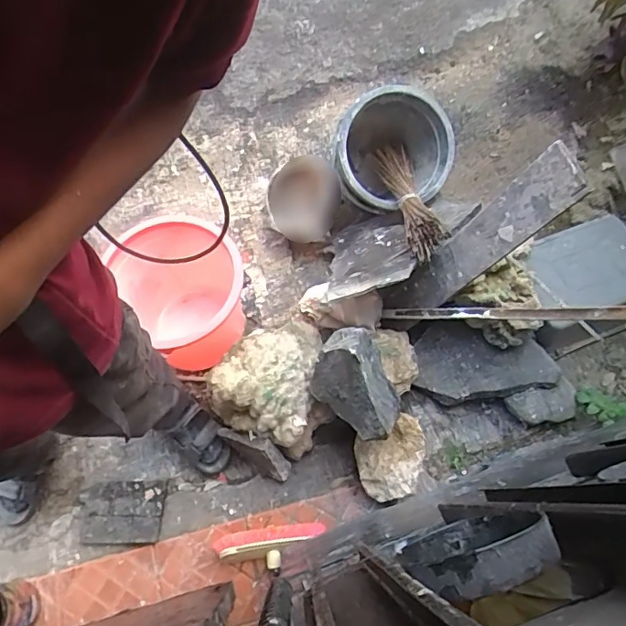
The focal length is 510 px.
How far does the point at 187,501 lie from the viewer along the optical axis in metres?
1.128

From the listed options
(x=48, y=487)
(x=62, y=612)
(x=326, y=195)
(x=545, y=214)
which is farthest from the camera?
(x=326, y=195)

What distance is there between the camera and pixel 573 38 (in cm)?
179.3

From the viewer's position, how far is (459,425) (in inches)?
47.87

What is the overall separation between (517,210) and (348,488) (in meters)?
0.676

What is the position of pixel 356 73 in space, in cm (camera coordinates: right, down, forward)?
(14.2, -78.0, 167.9)

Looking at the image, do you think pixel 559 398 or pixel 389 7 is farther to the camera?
pixel 389 7

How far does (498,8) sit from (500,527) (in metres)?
1.991

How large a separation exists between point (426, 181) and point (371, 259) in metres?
0.326

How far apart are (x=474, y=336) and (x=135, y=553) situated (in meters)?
0.911

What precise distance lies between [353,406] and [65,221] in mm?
737

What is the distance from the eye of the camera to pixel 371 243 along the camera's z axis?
1266 millimetres

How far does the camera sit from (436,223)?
1.118 m

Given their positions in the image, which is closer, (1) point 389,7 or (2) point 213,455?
(2) point 213,455

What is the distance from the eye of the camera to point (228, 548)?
104.0 centimetres

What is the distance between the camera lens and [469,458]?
3.822 feet

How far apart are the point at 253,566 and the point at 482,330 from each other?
0.730m

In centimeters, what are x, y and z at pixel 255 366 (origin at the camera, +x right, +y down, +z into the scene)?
(-12.0, 11.2, 108.1)

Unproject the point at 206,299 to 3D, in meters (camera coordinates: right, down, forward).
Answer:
(-0.277, -0.034, 1.337)

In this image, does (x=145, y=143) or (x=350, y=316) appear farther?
(x=350, y=316)

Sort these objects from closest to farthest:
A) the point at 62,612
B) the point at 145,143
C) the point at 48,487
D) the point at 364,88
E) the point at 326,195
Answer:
the point at 145,143 < the point at 62,612 < the point at 48,487 < the point at 326,195 < the point at 364,88

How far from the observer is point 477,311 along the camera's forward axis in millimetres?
1052

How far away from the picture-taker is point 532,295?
1156 millimetres
